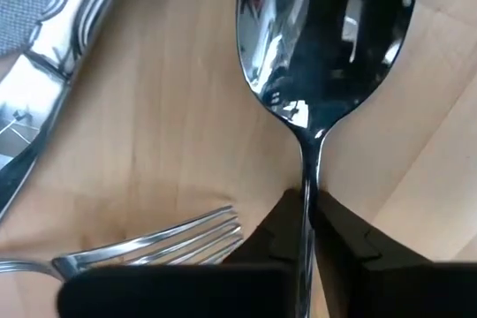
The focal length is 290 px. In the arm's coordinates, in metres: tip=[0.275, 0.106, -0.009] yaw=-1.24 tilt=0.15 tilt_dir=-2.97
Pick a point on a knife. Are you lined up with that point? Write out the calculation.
Knife: at (50, 44)
Where the gripper would land: (306, 201)
Error right in the image ≈ -0.072 m
Error up in the image ≈ 0.059 m
Image right, in the arm's axes = (cos(yaw), sin(yaw)) = (cos(-1.24), sin(-1.24)) = (0.325, -0.946)
Image up, in the arm's axes = (-sin(yaw), cos(yaw)) = (0.946, 0.325)
Move = error right × image right + error up × image up = -0.072 × (0.325, -0.946) + 0.059 × (0.946, 0.325) = (0.032, 0.087) m
Target = tip + move = (0.275, 0.106) + (0.032, 0.087) = (0.307, 0.193) m
Distance to move = √(0.032² + 0.087²) = 0.093 m
Lined up (within 0.02 m)? 0.093 ≥ 0.02, so no
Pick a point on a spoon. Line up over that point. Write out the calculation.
Spoon: at (320, 54)
Where the gripper would land: (306, 201)
Error right in the image ≈ 0.000 m
Error up in the image ≈ 0.057 m
Image right, in the arm's axes = (cos(yaw), sin(yaw)) = (cos(-1.24), sin(-1.24)) = (0.325, -0.946)
Image up, in the arm's axes = (-sin(yaw), cos(yaw)) = (0.946, 0.325)
Move = error right × image right + error up × image up = 0.000 × (0.325, -0.946) + 0.057 × (0.946, 0.325) = (0.054, 0.019) m
Target = tip + move = (0.275, 0.106) + (0.054, 0.019) = (0.329, 0.125) m
Distance to move = √(0.054² + 0.019²) = 0.057 m
Already lined up (within 0.02 m)? 0.057 ≥ 0.02, so no
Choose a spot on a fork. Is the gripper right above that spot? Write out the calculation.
Fork: at (140, 243)
Where the gripper would land: (306, 201)
Error right in the image ≈ -0.066 m
Error up in the image ≈ -0.016 m
Image right, in the arm's axes = (cos(yaw), sin(yaw)) = (cos(-1.24), sin(-1.24)) = (0.325, -0.946)
Image up, in the arm's axes = (-sin(yaw), cos(yaw)) = (0.946, 0.325)
Move = error right × image right + error up × image up = -0.066 × (0.325, -0.946) + (-0.016) × (0.946, 0.325) = (-0.037, 0.057) m
Target = tip + move = (0.275, 0.106) + (-0.037, 0.057) = (0.238, 0.163) m
Distance to move = √((-0.037)² + 0.057²) = 0.068 m
Lined up (within 0.02 m)? 0.068 ≥ 0.02, so no
